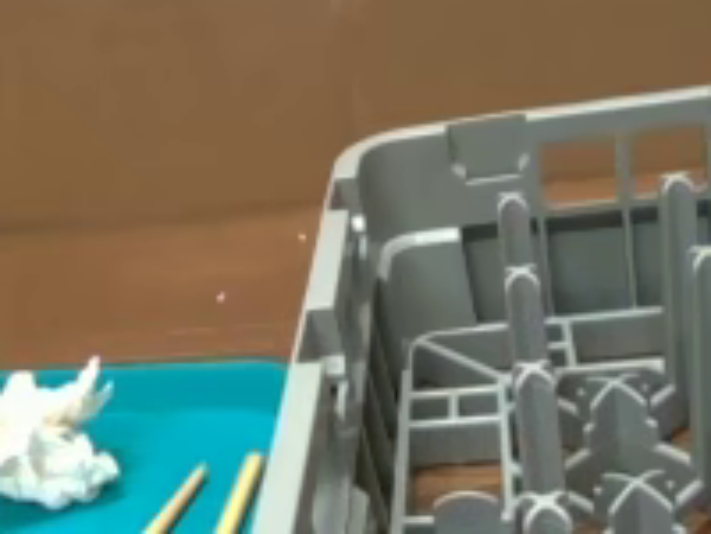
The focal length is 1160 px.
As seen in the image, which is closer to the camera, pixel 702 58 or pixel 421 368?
pixel 421 368

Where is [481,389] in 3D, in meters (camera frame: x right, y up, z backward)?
(0.045, -0.044, -0.423)

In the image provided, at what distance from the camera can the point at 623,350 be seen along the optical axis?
1.476ft

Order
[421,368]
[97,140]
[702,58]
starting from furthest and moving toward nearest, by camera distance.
[97,140]
[702,58]
[421,368]

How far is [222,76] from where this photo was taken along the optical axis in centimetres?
62.2

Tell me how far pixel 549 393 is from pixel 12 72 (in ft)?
1.35

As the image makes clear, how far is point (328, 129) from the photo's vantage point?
62.6 cm

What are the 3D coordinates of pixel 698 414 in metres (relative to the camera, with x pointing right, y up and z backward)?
(0.103, -0.045, -0.358)

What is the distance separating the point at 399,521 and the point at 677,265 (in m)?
0.14

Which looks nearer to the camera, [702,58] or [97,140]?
[702,58]

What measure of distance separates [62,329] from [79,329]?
0.01 metres

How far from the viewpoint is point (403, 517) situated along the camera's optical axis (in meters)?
0.37

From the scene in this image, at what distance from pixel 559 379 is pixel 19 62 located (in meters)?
0.38

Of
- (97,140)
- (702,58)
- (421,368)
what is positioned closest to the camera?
(421,368)

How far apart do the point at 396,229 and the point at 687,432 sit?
127 millimetres

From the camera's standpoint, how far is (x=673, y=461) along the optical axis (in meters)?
0.38

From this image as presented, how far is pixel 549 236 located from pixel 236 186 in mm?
253

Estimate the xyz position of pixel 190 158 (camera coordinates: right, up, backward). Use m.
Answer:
(-0.095, 0.061, -0.650)

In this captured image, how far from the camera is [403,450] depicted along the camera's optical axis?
40.2 cm

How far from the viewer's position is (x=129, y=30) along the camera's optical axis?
0.62 meters

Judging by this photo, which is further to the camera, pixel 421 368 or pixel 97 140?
pixel 97 140

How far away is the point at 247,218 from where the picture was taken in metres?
0.65

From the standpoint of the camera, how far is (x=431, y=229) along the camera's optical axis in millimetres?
446
